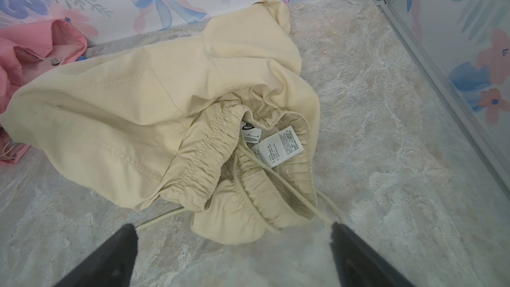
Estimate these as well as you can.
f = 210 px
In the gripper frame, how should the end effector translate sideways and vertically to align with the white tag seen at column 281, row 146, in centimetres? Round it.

It's 6 centimetres to the right and 7 centimetres down.

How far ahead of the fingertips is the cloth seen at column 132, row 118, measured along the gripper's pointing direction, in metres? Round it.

Something like 0.17 metres.

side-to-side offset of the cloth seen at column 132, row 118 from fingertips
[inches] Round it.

Just about 5 inches to the left.

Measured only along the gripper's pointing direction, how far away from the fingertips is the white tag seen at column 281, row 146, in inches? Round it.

Estimated 7 inches.

